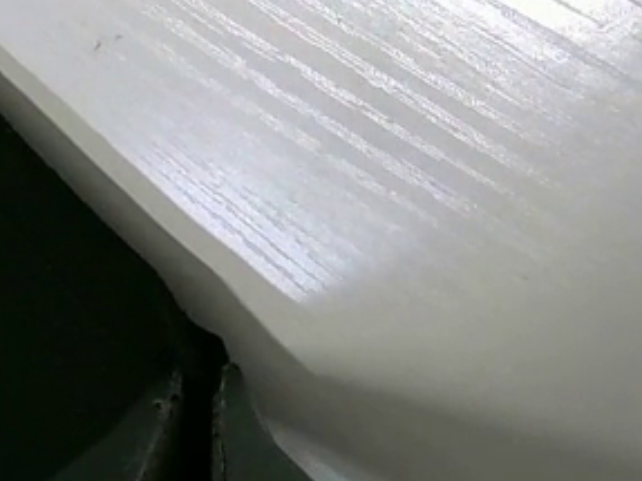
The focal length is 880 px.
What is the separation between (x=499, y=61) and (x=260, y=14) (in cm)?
3.7

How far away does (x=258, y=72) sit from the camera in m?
0.132

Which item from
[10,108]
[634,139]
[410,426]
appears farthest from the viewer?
[10,108]

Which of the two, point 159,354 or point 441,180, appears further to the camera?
point 159,354

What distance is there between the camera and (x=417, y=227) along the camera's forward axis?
12.5 cm

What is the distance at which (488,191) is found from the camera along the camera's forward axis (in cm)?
11.9

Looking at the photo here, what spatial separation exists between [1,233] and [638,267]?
11.3 cm

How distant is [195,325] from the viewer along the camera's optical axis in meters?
0.148

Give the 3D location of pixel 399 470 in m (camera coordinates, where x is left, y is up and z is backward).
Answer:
(-0.012, -0.035, -0.136)

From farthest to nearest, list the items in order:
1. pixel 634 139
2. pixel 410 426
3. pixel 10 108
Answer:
pixel 10 108
pixel 410 426
pixel 634 139

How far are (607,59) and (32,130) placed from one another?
100mm

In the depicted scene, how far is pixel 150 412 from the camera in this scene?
0.114 metres

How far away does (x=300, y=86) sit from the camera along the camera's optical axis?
129mm

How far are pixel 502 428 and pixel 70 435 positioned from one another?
0.273ft

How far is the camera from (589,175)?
0.112 m

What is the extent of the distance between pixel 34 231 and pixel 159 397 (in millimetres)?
54

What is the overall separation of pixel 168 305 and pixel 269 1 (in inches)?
2.10

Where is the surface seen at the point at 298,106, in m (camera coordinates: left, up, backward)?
(0.003, 0.020, -0.130)

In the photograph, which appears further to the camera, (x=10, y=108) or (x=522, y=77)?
(x=10, y=108)

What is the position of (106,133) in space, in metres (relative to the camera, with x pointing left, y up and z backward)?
(0.037, 0.018, -0.149)

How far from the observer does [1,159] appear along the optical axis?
6.34 inches

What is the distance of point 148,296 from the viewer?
0.149 metres

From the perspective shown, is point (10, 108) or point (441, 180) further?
point (10, 108)
